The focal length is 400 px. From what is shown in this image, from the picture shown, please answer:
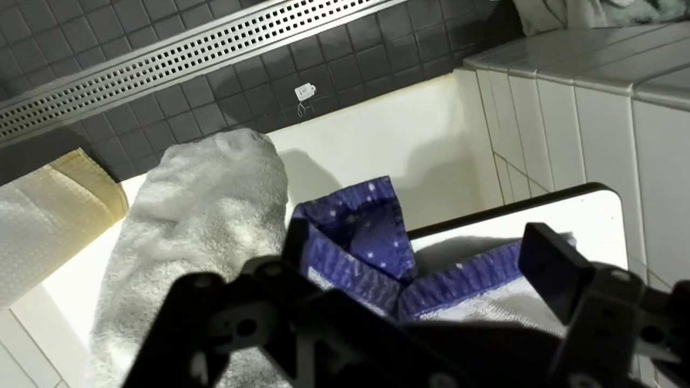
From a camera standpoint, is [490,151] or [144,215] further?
[490,151]

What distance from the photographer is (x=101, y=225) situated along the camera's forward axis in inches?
26.94

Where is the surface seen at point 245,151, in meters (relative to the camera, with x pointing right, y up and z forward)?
(-0.092, 0.039, 0.362)

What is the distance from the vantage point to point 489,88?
0.566 metres

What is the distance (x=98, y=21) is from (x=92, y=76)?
0.100m

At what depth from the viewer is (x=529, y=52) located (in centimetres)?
50.9

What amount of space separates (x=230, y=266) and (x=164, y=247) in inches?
2.47

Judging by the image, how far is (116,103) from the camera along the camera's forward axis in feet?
2.478

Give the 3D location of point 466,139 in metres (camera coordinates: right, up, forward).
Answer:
(0.231, 0.104, 0.758)

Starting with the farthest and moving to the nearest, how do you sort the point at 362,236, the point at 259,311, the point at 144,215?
the point at 144,215 → the point at 362,236 → the point at 259,311

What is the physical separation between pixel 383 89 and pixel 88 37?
1.764 feet

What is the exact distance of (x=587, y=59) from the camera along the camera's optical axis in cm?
36.7

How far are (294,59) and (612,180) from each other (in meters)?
0.552

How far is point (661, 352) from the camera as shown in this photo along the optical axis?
0.376ft

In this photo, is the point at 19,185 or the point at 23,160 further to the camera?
the point at 23,160

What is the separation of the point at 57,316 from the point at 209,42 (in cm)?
66.0

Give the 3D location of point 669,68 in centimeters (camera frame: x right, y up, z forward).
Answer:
(21.3, 8.3, 26.1)

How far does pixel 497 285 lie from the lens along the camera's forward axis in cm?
22.7

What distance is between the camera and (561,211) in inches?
9.30

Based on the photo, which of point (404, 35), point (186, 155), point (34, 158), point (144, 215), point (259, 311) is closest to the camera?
point (259, 311)

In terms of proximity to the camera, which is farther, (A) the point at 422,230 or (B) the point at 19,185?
(B) the point at 19,185

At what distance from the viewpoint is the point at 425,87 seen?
0.725m

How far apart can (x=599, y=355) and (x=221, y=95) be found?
0.756m
